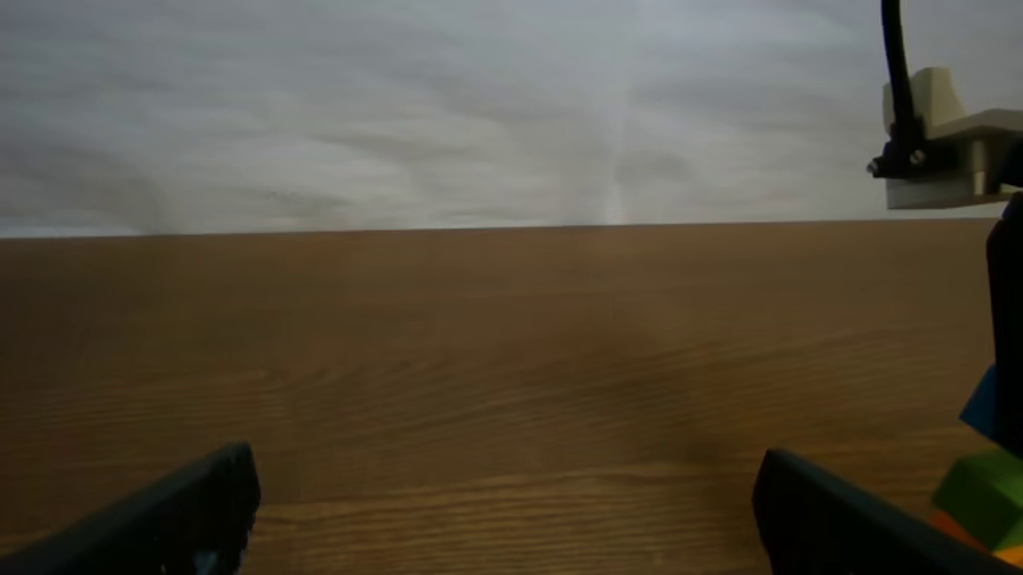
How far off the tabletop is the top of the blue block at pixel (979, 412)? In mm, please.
140 millimetres
